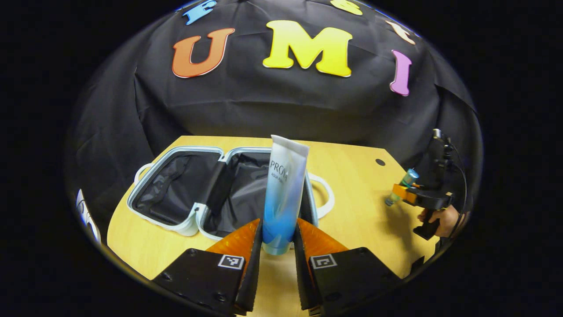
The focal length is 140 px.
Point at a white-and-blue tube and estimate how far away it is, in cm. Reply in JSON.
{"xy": [283, 193], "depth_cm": 10.8}
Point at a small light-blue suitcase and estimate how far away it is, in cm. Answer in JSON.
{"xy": [189, 224], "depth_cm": 20.4}
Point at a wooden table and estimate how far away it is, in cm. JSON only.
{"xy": [352, 176], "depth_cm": 43.9}
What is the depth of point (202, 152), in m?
0.393
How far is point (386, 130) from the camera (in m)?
0.557
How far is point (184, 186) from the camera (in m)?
0.294
